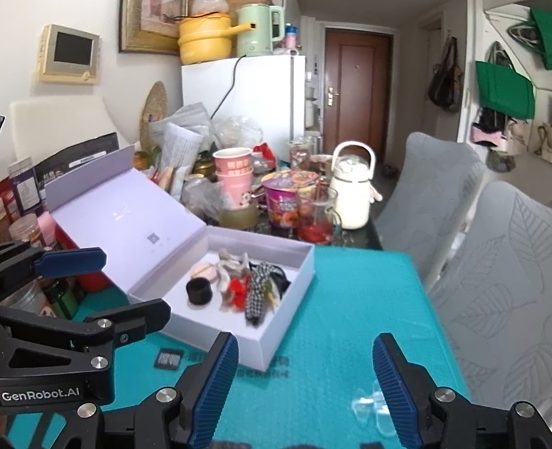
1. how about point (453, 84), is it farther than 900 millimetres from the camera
Yep.
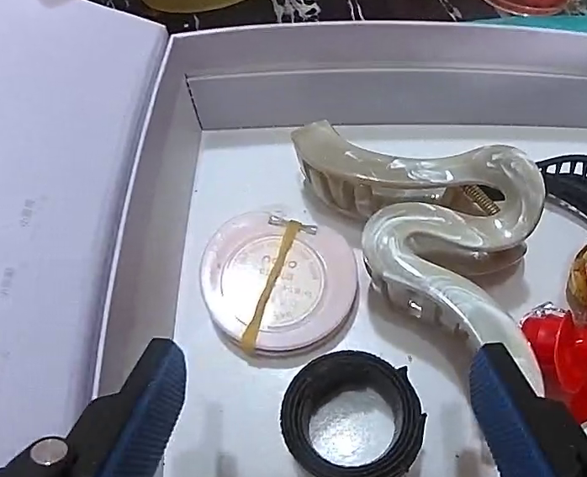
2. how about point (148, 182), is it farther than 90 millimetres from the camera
Yep.
